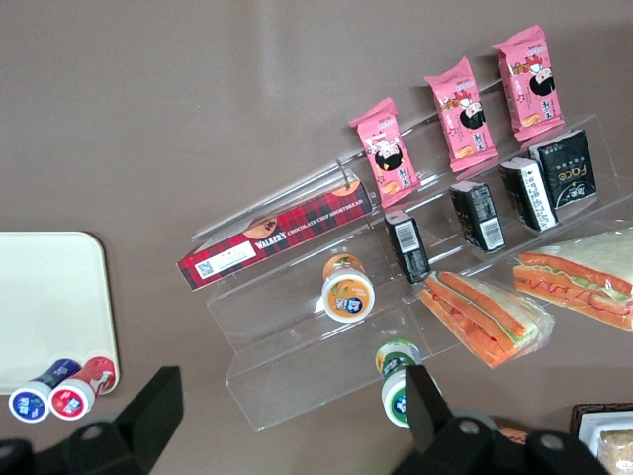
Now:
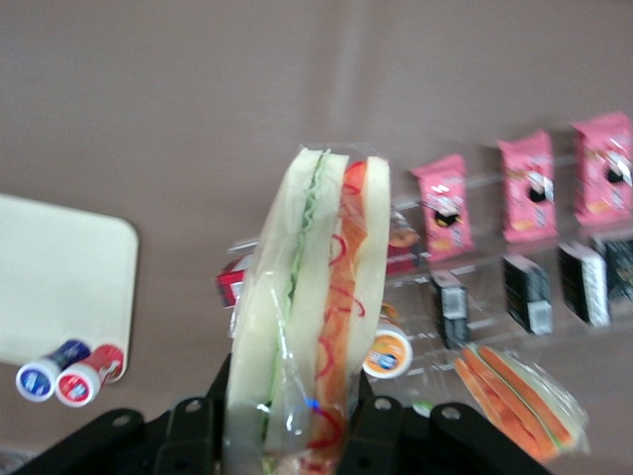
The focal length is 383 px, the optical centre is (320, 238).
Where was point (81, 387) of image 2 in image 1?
[75, 401]
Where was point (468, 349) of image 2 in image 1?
[429, 278]
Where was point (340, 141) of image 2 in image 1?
[277, 109]
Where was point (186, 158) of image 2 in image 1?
[131, 158]
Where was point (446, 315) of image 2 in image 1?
[404, 251]
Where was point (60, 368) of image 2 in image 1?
[51, 387]
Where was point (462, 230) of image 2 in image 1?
[407, 169]
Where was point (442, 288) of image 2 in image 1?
[395, 225]
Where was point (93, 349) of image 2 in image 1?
[83, 364]
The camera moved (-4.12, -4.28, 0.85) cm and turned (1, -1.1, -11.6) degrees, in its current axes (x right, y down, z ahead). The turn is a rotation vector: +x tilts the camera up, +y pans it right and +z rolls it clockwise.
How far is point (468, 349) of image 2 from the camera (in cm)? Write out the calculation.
In image 1: (429, 278)
Lens distortion: small
Corrected for the turn = (429, 278) rotated by (-1, 1.1, 11.6) degrees = (426, 307)
Parallax in x = 426 - 468 = -42 px
Pixels from centre = 426 - 320 = 106 px
Depth = (focal length × move right - pixels from centre × move ahead) / parallax = (383 × (-4.12) - 106 × 0.85) / (-42) = (-1577.96 - 90.1) / (-42) = -1668.06 / (-42) = 39.7 cm
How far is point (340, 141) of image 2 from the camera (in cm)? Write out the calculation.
In image 1: (277, 109)
Lens distortion: small
Corrected for the turn = (277, 109) rotated by (-1, 1.1, 11.6) degrees = (311, 111)
Parallax in y = 111 - 141 = -30 px
Pixels from centre = 111 - 238 = -127 px
Depth = (focal length × move down - pixels from centre × move ahead) / parallax = (383 × (-4.28) - (-127) × 0.85) / (-30) = (-1639.24 - (-107.95)) / (-30) = -1531.29 / (-30) = 51.0 cm
